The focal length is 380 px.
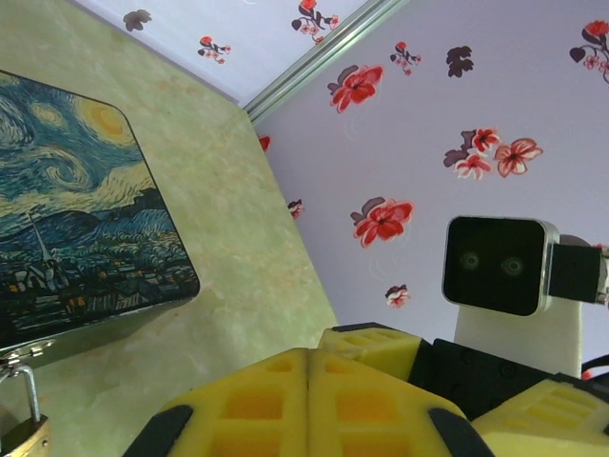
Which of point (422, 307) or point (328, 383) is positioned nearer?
point (328, 383)

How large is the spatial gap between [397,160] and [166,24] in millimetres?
451

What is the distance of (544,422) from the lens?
90 millimetres

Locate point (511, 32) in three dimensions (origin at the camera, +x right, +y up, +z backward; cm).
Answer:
(34.8, 32.8, -62.2)

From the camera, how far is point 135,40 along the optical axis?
57.4cm

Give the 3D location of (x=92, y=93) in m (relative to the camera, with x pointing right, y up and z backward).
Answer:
(-0.246, 0.156, -0.430)

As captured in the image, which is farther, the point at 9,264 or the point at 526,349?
the point at 9,264

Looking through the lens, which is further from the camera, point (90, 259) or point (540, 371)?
point (90, 259)

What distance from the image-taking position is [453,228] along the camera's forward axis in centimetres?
17.5

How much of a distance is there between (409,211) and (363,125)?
197 mm

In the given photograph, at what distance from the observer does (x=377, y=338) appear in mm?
149

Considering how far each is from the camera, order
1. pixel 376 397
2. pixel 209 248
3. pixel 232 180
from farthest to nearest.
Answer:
pixel 232 180 → pixel 209 248 → pixel 376 397

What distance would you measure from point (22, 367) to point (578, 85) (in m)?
0.744

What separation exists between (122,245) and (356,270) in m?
0.518

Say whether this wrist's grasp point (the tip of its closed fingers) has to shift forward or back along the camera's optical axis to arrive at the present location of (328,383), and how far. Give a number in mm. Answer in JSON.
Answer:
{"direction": "back", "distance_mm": 24}

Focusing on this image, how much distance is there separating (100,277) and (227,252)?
10.54 inches

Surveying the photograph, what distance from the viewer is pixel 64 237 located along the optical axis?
0.215 meters

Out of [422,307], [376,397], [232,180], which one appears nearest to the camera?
[376,397]

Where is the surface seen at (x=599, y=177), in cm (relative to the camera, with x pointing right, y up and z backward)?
(43.8, 7.5, -54.9)

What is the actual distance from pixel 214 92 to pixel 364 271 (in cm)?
44.5

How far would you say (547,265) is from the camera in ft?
0.486

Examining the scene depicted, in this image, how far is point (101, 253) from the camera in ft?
0.752

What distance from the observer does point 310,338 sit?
54.3 cm

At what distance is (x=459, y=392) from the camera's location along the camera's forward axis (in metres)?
0.154

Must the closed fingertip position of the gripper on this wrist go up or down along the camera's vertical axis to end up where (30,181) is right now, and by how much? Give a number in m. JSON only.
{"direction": "up", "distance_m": 0.057}

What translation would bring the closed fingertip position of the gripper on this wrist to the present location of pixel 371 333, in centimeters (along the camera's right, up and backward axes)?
(2.7, -1.4, -5.9)

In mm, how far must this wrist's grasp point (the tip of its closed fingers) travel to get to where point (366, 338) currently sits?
58
